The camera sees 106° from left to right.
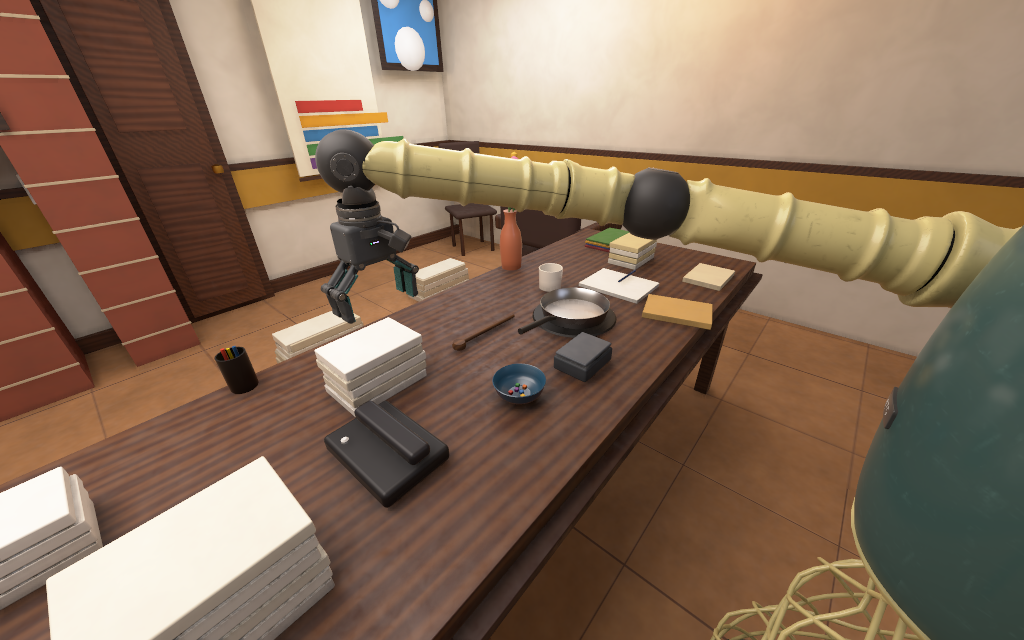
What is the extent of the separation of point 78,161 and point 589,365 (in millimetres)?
3024

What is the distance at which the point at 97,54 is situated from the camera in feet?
7.640

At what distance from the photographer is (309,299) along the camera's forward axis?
350.9 centimetres

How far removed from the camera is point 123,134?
2517 mm

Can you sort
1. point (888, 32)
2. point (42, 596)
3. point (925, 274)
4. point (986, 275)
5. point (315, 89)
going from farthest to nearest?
point (315, 89) → point (888, 32) → point (42, 596) → point (925, 274) → point (986, 275)

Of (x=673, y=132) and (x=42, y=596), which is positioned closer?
(x=42, y=596)

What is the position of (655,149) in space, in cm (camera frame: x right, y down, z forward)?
(115.9, -137.7, 313.4)

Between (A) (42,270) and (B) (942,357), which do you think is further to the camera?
(A) (42,270)

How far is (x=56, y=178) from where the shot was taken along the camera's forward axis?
83.92 inches

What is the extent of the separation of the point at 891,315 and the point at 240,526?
3.544 m

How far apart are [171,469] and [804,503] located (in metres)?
2.233

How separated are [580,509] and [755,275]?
165.6 cm

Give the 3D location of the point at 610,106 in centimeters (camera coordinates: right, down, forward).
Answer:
(82.1, -178.0, 323.6)

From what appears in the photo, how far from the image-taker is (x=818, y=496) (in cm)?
169.5

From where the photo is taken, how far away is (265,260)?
3548 millimetres

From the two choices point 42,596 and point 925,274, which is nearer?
point 925,274

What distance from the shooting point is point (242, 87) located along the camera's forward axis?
304.3 cm

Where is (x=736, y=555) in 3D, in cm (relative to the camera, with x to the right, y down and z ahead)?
(85.9, 90.2, 148.6)

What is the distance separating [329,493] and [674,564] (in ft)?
4.273

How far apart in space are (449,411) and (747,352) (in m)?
2.383

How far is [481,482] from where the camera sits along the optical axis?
2.821 ft

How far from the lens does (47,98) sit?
2.027m

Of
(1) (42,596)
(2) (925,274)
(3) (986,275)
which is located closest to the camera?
(3) (986,275)
